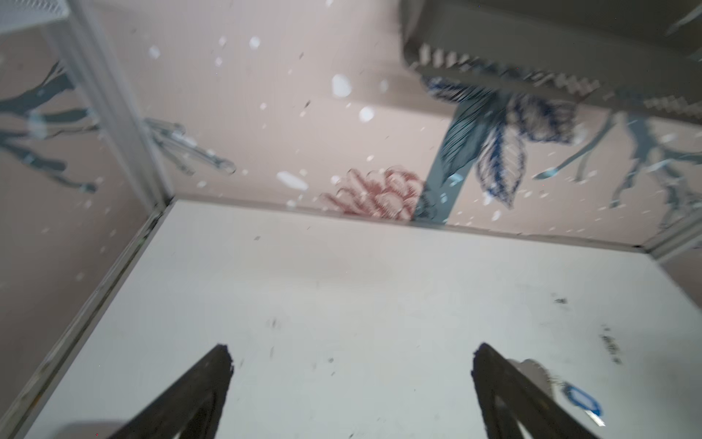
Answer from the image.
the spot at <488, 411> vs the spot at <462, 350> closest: The spot at <488, 411>
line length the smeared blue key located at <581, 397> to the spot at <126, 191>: 0.821 m
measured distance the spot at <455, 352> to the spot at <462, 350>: 0.014 m
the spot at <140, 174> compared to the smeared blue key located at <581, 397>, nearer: The smeared blue key located at <581, 397>
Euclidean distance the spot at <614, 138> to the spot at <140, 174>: 0.892 m
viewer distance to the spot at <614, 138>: 0.462 m
